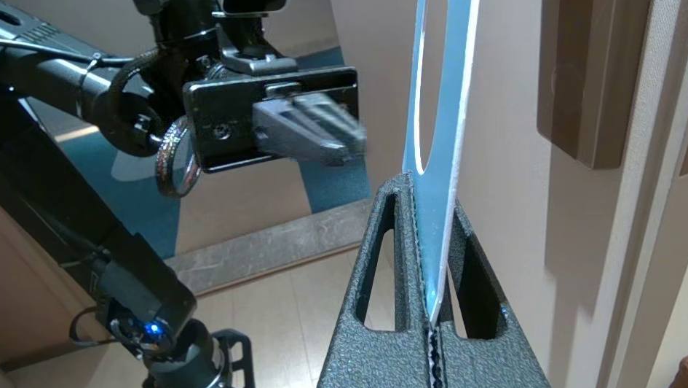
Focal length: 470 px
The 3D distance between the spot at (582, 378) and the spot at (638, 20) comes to 0.361 meters.
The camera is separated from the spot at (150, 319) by 0.509 meters.
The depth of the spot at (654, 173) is 0.277 meters.
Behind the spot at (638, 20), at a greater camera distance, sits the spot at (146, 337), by 0.270 meters.
